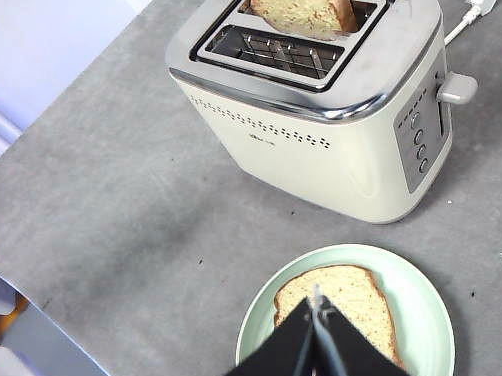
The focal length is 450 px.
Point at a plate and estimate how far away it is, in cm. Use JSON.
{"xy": [418, 310], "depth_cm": 41.8}
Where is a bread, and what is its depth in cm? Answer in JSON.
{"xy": [315, 10], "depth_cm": 39.2}
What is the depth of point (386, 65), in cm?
33.8
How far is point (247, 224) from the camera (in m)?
0.535
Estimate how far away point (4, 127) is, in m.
1.272
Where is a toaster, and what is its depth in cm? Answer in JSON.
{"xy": [338, 122], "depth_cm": 33.5}
